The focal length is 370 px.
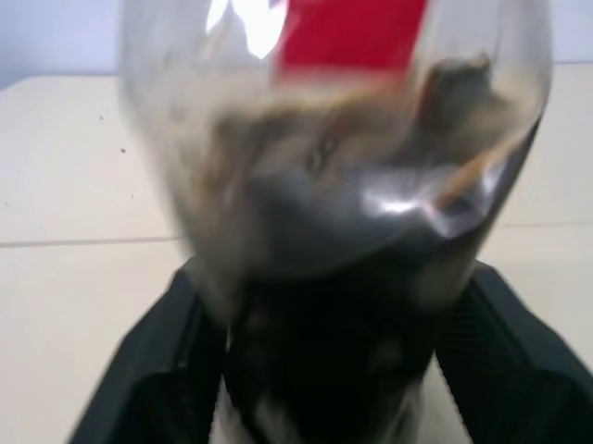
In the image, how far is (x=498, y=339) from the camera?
0.06m

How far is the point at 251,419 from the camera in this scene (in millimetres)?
67

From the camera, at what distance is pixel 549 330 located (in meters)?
0.07

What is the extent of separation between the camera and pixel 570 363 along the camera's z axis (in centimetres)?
6.1

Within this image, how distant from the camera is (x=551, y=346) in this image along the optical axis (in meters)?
0.06
